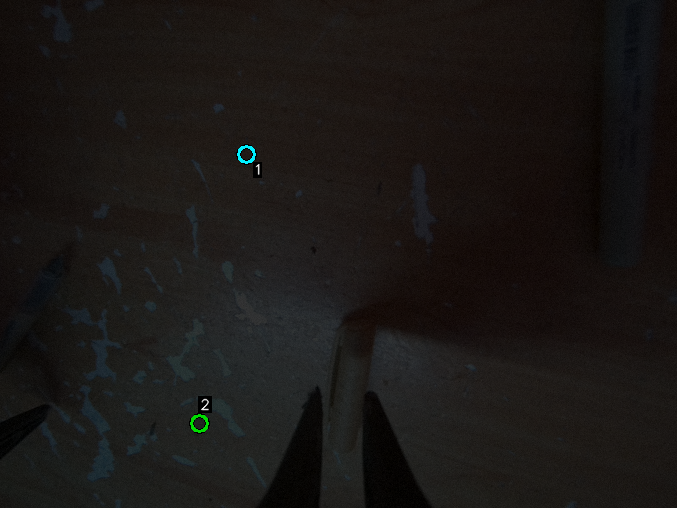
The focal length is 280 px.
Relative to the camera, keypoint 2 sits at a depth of 0.16 m.
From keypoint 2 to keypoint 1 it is 0.14 m.
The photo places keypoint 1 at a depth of 0.12 m.
